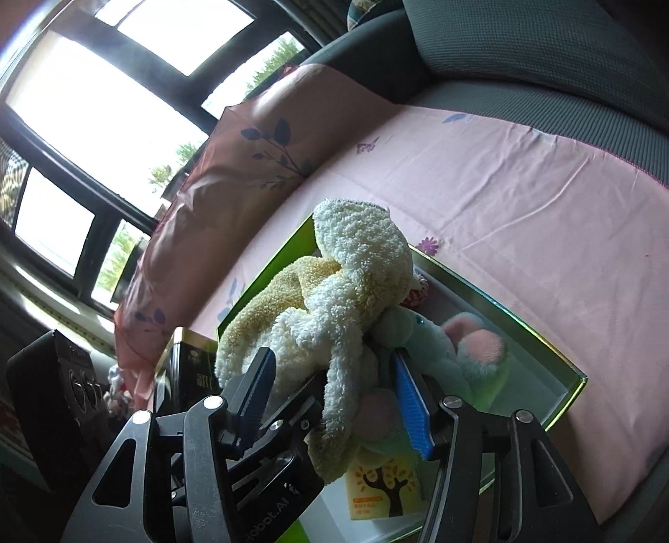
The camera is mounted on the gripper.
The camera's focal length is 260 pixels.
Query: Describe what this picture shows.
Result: A black robotic gripper reaches toward a fluffy cream item above a green-edged box holding soft toys, on a cloth-covered sofa beside a window.
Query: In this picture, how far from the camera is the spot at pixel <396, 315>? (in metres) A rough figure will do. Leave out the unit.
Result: 0.13
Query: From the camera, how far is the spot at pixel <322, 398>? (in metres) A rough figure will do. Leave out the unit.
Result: 0.11
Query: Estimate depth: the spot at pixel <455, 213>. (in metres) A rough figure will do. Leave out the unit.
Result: 0.24
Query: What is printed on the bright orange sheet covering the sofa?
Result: The sheet is pale pink rather than bright orange, and it has leafy sprigs and small flowers on it.
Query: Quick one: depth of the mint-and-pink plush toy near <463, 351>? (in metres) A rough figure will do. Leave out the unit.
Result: 0.12
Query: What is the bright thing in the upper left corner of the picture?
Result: It is a window with dark frames and some greenery visible outside.
